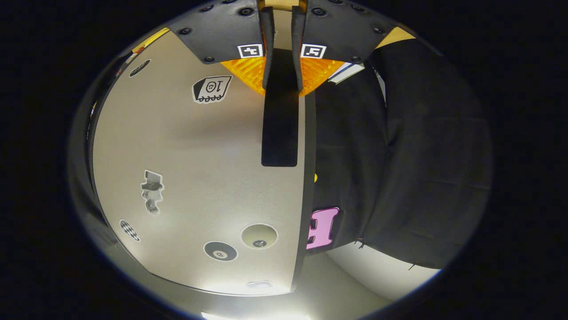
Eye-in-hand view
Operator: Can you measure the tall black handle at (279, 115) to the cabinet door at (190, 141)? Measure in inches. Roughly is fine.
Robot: 4 inches
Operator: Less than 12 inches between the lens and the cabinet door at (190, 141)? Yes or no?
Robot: Yes
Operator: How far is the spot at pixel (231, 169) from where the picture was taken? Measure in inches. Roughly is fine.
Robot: 5 inches
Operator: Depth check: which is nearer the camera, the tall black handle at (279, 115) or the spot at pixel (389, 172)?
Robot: The tall black handle at (279, 115)
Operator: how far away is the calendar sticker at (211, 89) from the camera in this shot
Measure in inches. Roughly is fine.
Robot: 5 inches
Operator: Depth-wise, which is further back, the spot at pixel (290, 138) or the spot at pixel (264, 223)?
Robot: The spot at pixel (264, 223)
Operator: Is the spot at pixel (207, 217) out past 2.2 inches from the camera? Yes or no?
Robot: Yes
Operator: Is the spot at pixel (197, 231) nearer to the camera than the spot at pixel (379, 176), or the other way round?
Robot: The spot at pixel (197, 231)
